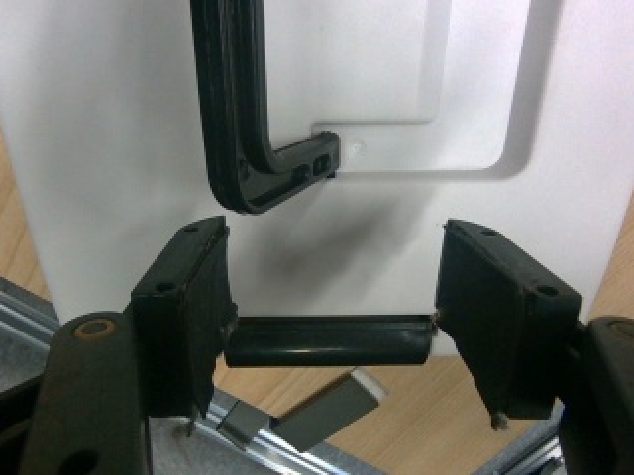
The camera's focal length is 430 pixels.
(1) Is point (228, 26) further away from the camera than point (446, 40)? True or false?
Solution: False
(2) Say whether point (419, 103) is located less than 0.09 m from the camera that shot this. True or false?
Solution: False
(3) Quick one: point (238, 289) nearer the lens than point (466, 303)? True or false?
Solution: False
